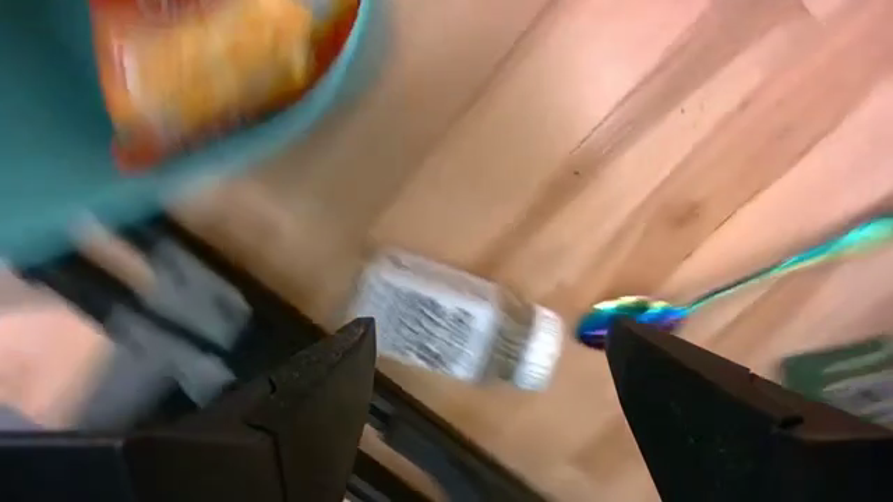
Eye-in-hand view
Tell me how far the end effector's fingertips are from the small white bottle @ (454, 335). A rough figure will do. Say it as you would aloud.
four inches
